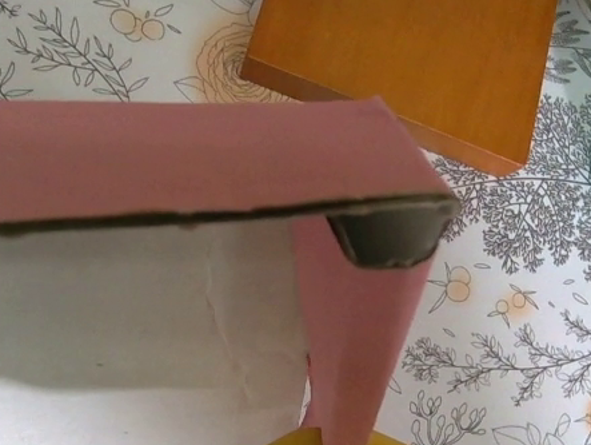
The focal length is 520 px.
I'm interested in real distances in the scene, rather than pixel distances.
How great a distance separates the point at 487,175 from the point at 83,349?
175mm

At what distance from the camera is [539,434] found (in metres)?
0.213

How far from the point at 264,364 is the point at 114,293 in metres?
0.045

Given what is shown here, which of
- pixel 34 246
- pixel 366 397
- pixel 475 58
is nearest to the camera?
pixel 366 397

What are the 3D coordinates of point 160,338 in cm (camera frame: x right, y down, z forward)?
(-3.6, 3.1, 13.8)

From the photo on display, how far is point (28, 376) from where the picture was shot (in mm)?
133

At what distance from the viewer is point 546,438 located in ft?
0.699

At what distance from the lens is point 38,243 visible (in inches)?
4.93

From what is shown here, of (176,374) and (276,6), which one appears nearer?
(176,374)

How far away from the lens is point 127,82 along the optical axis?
0.196 metres

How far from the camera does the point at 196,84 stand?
0.203 meters

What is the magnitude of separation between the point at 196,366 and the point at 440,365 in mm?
110

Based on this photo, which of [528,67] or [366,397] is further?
[528,67]

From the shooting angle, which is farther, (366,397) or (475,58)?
(475,58)

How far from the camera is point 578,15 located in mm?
249

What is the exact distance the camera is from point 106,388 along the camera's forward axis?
13.8 cm

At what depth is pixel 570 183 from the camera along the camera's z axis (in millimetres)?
237

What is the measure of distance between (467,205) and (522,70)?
0.198 ft

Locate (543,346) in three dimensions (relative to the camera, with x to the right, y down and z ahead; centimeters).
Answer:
(11.0, 5.5, 22.0)

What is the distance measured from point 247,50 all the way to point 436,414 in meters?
0.158

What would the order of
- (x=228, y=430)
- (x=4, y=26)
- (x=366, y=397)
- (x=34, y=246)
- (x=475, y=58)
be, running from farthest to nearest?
(x=475, y=58) > (x=4, y=26) > (x=228, y=430) > (x=34, y=246) > (x=366, y=397)

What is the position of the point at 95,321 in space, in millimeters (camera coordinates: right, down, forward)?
(-51, 25, 133)

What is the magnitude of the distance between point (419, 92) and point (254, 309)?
0.114m
